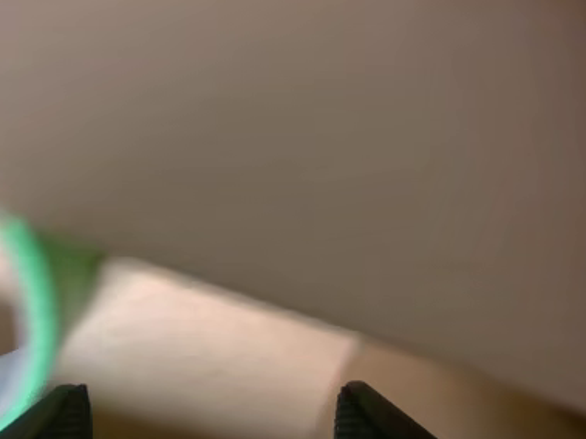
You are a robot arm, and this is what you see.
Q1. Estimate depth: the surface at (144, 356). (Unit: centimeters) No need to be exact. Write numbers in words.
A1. seventeen centimetres

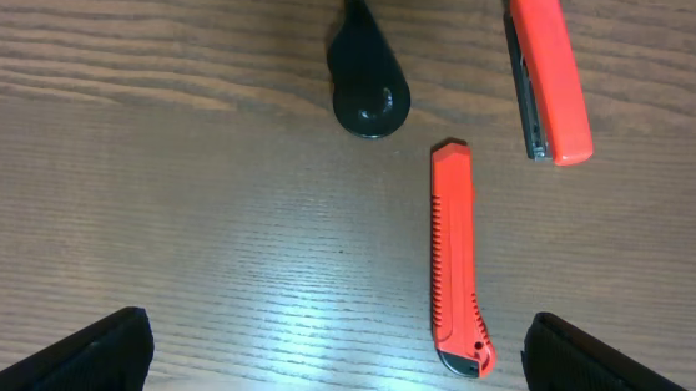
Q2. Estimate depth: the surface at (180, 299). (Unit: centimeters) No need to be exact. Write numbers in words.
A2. twenty-seven centimetres

